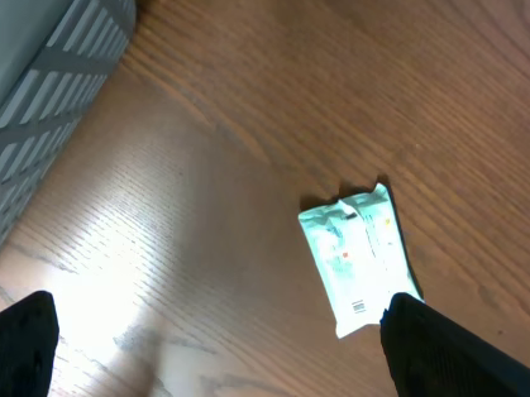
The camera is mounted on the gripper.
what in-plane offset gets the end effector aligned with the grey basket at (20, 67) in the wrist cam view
2.2 in left; 1.8 in up.
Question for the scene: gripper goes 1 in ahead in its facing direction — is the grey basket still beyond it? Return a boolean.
True
